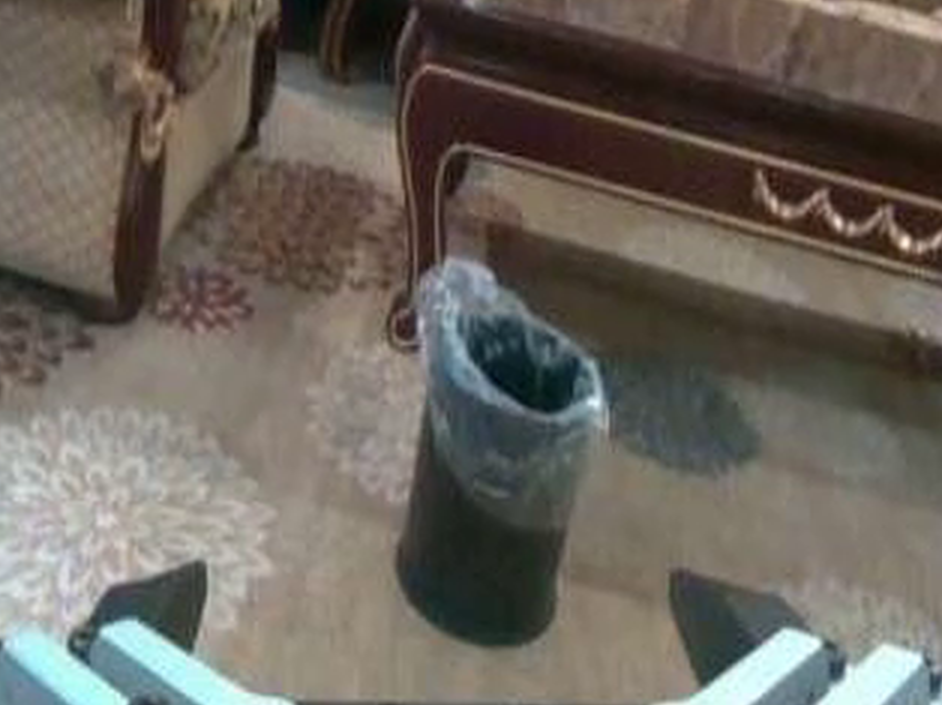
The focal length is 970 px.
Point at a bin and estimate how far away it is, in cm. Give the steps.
Location: (499, 475)
Edges: (417, 449), (588, 463)
Apparent size = sqrt((588 - 417)**2 + (463 - 449)**2) = 172 px
Physical size ~ 22.4 cm
Depth = focal length * physical size / apparent size = 970 * 22.4 / 172 = 126.3 cm
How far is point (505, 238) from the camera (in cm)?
234.5
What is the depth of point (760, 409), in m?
1.926
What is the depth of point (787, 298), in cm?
239.1
